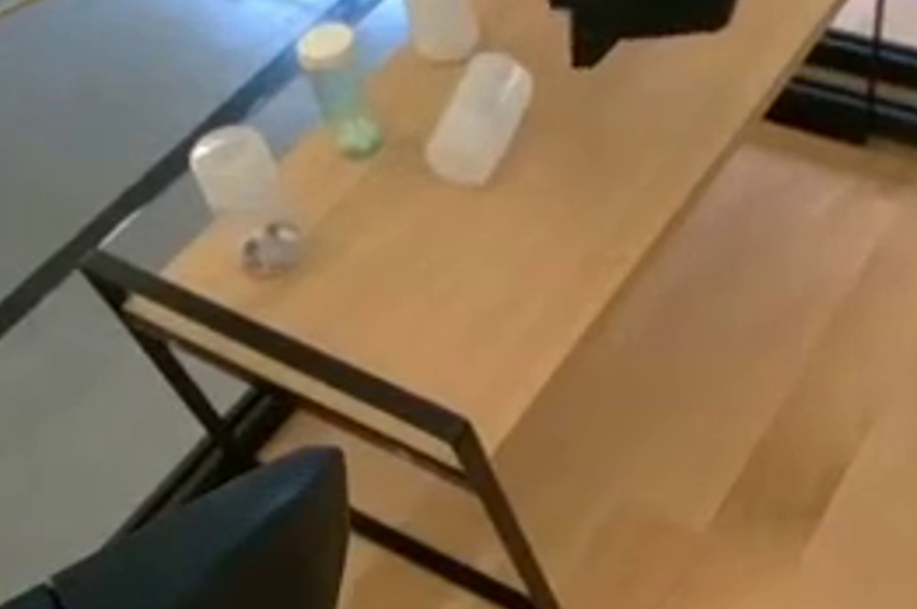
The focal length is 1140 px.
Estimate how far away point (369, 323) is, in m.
0.48
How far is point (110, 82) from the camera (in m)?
2.43
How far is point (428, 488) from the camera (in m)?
0.59
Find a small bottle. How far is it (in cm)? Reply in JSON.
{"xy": [334, 47], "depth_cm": 51.0}
